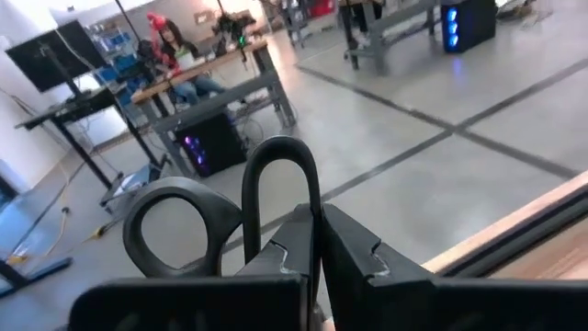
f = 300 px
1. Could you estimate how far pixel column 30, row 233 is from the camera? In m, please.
3.03 m.
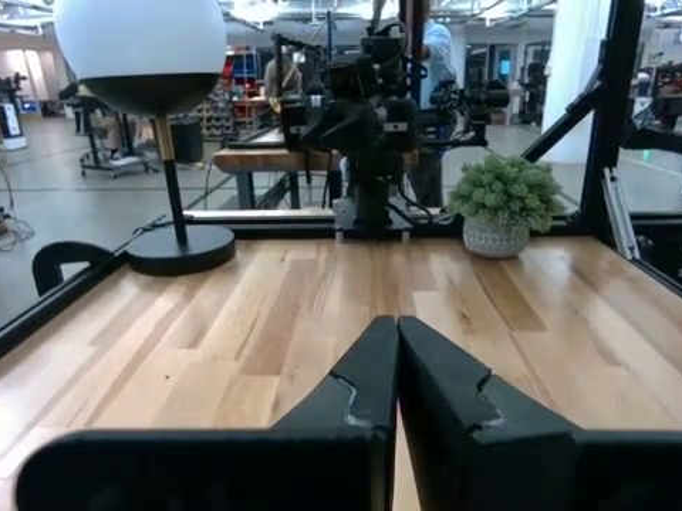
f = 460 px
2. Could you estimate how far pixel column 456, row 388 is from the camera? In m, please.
0.07 m.
